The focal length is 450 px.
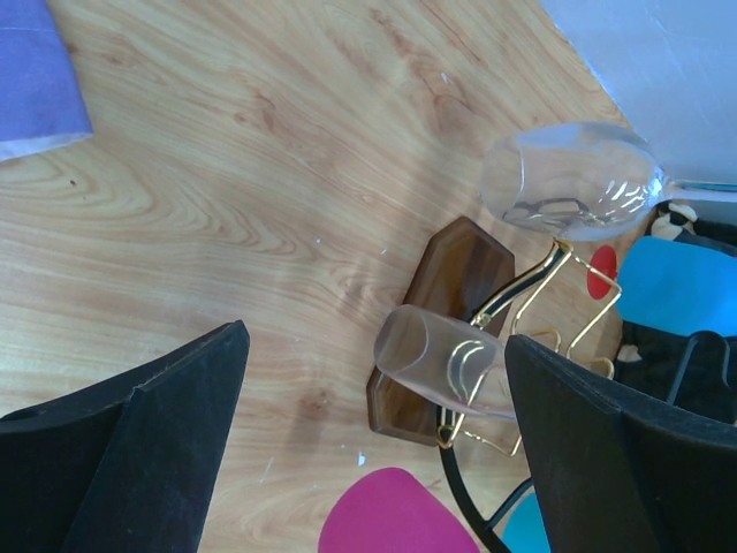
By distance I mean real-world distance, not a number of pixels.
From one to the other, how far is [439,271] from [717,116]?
1.317 ft

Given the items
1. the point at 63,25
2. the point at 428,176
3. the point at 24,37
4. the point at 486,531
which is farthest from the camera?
the point at 428,176

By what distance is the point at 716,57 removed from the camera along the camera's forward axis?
43.6 centimetres

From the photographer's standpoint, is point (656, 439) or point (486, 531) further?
point (486, 531)

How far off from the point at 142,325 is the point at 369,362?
188 millimetres

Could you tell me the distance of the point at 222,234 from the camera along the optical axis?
0.990 feet

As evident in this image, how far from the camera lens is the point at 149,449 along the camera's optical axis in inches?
3.43

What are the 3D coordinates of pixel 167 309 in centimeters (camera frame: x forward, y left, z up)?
(28.9, 13.4, -1.8)

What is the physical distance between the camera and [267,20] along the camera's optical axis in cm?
29.4

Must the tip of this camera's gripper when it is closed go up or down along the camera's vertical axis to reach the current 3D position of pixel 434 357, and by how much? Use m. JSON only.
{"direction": "down", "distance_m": 0.030}

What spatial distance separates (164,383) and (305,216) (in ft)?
0.828

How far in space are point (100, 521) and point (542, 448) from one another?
0.096 metres

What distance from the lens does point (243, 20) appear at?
28.5 cm

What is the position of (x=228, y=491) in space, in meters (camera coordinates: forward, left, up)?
(0.337, 0.111, -0.159)

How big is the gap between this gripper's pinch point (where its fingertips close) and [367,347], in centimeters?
24.7

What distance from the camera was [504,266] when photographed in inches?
18.31

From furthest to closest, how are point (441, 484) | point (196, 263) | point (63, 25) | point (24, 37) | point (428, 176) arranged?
point (441, 484) > point (428, 176) > point (196, 263) > point (63, 25) > point (24, 37)

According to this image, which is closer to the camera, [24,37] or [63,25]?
[24,37]

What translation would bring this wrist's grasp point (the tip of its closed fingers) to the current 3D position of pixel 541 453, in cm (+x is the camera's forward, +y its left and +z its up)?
(-3.5, -4.3, -2.6)

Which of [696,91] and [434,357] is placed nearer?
[434,357]

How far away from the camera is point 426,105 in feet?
1.261

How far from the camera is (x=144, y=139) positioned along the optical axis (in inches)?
10.41

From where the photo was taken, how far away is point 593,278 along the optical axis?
602mm

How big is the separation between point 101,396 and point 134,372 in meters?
0.015

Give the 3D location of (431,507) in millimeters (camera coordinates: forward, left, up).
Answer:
(269, -34, -137)

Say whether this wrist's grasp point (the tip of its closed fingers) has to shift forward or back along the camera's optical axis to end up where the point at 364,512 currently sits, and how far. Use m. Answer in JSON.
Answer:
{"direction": "forward", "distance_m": 0.114}

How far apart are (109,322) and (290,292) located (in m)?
0.120
